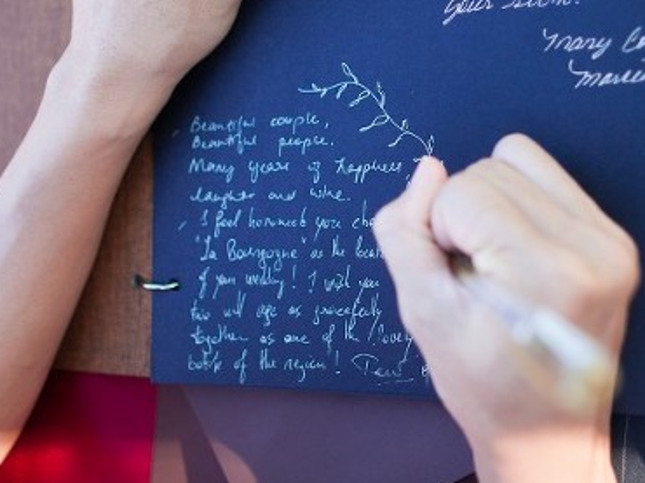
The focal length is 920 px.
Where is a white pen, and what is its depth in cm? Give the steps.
Position in the image: (553, 351)
Edges: (452, 260), (607, 400)
Size in pixels = √((607 − 452)² + (400 − 260)²) = 209 px
Actual size ≈ 7.5 cm
Depth = focal length × actual size / size in pixels = 920 × 7.5 / 209 = 33.0 cm
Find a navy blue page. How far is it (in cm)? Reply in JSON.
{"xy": [544, 44], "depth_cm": 39.2}
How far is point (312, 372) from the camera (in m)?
0.438
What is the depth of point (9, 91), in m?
0.529
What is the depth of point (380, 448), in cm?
44.8
